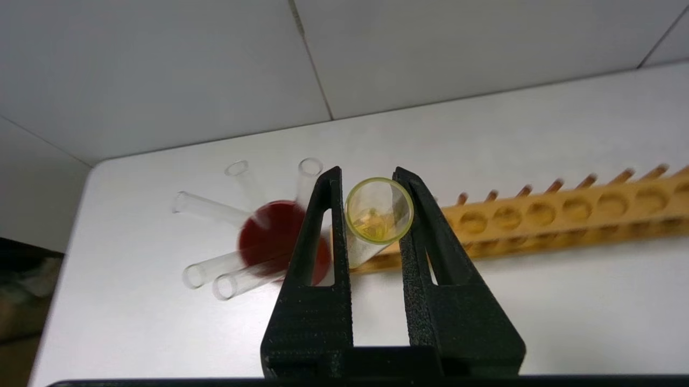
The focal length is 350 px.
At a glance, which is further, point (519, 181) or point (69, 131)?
point (69, 131)

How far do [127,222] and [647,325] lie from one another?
63.1 centimetres

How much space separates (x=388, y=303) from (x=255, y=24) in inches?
12.79

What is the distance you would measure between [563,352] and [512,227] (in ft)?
0.465

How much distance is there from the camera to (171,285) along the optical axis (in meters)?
0.442

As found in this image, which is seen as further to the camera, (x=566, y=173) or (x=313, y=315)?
(x=566, y=173)

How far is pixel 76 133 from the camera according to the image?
19.32 inches

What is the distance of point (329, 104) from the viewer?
0.465m

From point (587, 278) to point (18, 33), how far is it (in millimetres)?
627

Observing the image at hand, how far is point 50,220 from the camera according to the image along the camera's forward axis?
2.467ft

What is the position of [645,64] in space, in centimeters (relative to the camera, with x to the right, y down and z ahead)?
(38.5, -16.1, 43.6)

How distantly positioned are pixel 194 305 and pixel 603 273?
461mm

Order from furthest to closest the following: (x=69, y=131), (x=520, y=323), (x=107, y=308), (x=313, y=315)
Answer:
1. (x=69, y=131)
2. (x=107, y=308)
3. (x=520, y=323)
4. (x=313, y=315)

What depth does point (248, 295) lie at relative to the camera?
1.368 feet

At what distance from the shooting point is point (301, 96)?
1.471ft

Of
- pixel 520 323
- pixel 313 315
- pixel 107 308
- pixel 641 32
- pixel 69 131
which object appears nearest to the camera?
pixel 313 315

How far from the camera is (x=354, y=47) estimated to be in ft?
1.245

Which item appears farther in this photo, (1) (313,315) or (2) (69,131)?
(2) (69,131)

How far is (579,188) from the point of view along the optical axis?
326mm

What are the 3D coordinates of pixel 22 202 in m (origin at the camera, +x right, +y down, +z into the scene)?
(-0.622, 0.022, 0.671)

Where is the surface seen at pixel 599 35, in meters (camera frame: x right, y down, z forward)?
(0.291, -0.175, 0.387)

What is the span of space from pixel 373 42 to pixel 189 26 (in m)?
0.189

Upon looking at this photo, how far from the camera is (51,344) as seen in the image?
43.7 centimetres
